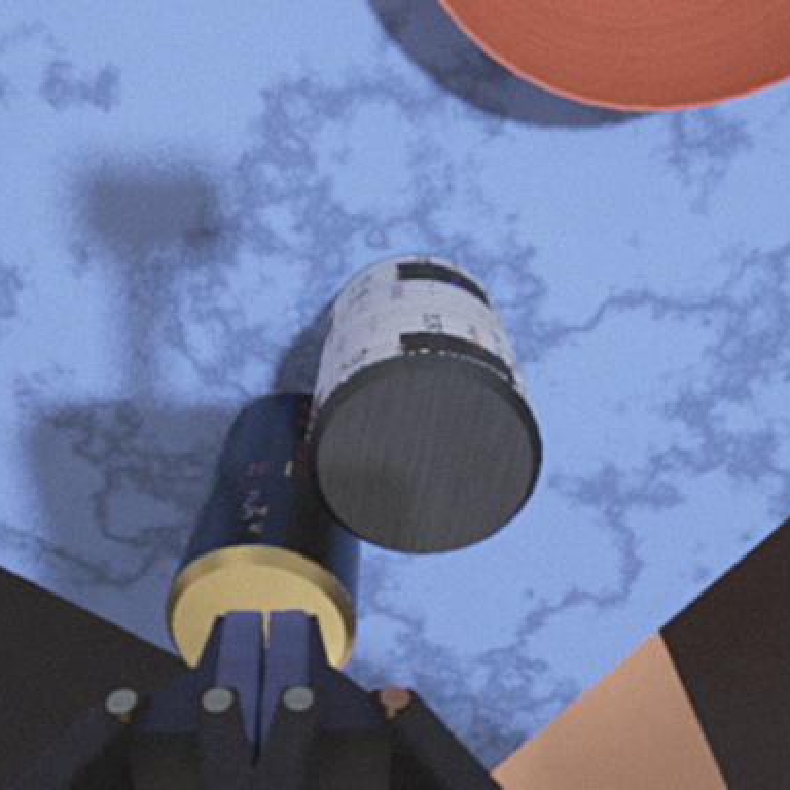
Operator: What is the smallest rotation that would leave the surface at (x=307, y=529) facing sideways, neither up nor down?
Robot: Around 0 deg
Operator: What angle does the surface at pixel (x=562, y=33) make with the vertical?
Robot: Around 41 deg
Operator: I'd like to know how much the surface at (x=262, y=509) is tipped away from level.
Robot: Around 90 deg
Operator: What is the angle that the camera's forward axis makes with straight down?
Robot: Around 26 deg
